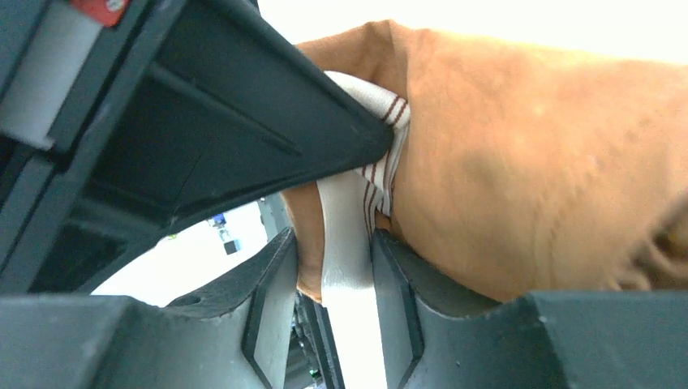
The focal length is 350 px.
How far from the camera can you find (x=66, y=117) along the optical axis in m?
0.07

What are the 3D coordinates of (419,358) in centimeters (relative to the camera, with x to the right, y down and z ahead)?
(1.5, 3.1, 6.6)

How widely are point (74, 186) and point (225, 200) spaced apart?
3.6 cm

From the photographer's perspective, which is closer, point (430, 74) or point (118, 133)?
point (118, 133)

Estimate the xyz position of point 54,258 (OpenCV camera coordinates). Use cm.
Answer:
(-6.8, 1.5, 8.3)

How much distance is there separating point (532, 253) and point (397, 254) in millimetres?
41

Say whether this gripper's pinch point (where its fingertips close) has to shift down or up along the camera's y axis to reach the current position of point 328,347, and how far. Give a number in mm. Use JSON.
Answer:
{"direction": "down", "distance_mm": 141}

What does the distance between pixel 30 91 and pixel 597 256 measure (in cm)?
11.4

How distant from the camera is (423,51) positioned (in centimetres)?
10.7

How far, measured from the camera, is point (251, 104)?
0.314 ft

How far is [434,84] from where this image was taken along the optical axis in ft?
0.34

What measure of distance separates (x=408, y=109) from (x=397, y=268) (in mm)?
54

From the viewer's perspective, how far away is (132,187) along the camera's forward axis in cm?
8.9

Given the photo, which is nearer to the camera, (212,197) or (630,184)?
(630,184)

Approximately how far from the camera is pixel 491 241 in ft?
0.30

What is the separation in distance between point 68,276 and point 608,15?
13.6 cm

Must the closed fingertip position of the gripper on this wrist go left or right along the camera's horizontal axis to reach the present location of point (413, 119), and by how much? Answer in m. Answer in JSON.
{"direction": "right", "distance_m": 0.026}

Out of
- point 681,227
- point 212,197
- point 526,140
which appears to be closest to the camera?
point 681,227

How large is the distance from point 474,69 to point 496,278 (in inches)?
2.19

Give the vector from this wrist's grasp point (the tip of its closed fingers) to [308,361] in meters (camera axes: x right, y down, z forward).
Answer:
(-0.032, 0.158, 0.221)

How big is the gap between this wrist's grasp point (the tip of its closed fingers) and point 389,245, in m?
0.04

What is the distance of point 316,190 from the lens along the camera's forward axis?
0.426 feet

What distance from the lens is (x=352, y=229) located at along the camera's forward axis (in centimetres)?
13.9

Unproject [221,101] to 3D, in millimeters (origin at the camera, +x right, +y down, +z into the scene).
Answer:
(-31, -24, 90)

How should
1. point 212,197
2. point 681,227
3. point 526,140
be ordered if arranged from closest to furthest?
1. point 681,227
2. point 526,140
3. point 212,197

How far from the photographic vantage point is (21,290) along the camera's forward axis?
0.260 ft

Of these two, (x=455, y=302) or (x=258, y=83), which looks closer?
(x=455, y=302)
